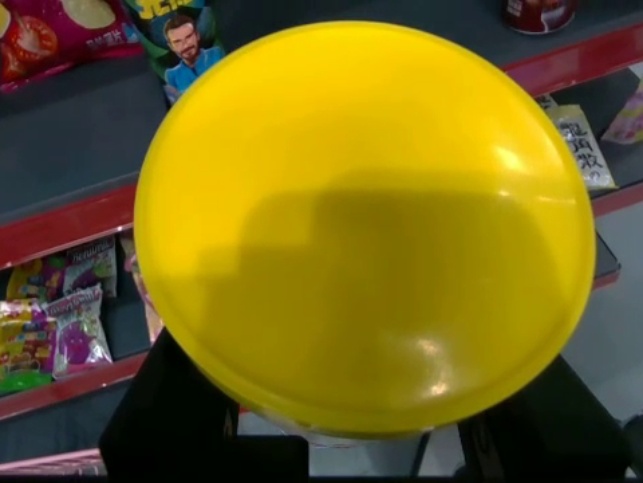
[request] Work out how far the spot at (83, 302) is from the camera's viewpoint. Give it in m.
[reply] 0.746 meters
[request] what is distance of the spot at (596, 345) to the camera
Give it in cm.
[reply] 107.4 centimeters
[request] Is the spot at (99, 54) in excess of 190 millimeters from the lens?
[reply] Yes
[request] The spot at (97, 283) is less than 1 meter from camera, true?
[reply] Yes
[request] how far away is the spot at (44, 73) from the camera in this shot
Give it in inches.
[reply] 18.0 inches
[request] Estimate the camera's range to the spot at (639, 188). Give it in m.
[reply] 0.820 meters
